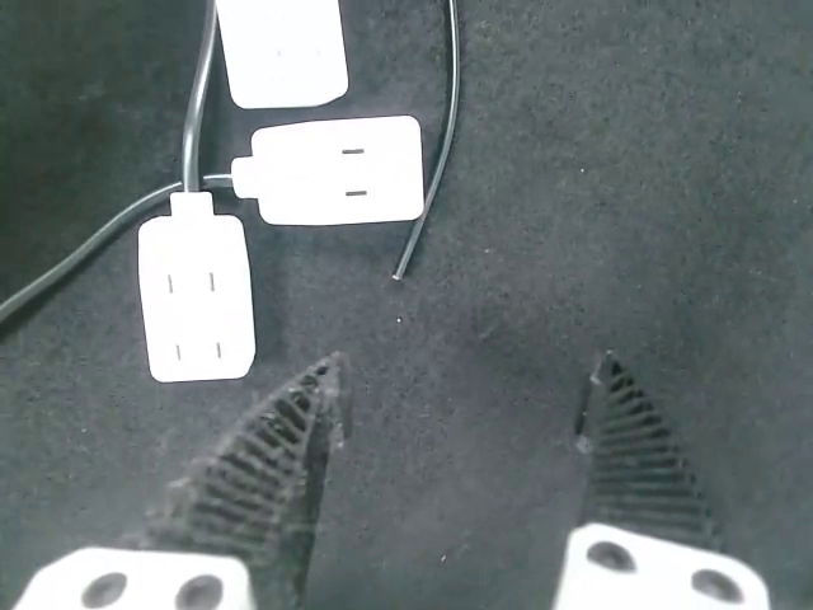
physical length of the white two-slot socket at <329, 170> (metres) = 0.06
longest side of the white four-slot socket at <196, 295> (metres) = 0.06
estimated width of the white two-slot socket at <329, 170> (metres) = 0.03
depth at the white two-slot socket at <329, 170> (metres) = 0.17
